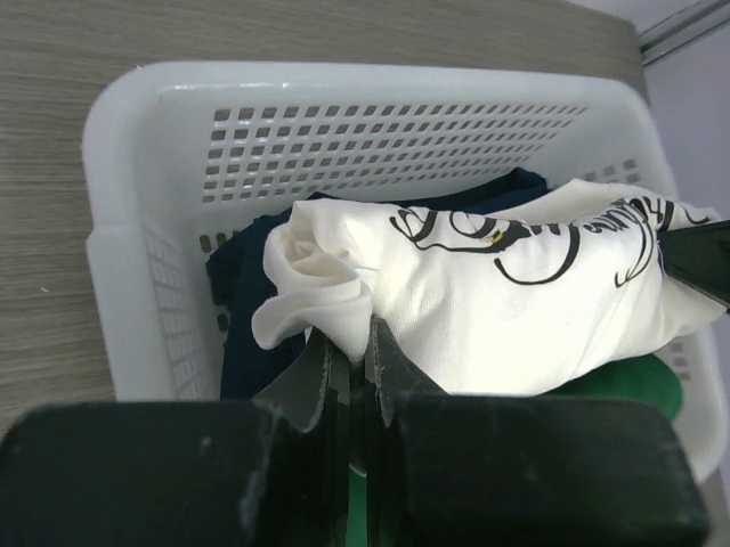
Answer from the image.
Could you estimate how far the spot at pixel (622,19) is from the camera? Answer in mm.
490 mm
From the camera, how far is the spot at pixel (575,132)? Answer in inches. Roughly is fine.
12 in
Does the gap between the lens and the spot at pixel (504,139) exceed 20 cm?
yes
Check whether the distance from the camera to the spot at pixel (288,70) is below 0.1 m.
no
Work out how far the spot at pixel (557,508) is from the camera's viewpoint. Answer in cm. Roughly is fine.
3 cm
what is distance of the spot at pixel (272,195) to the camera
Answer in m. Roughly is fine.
0.25 m
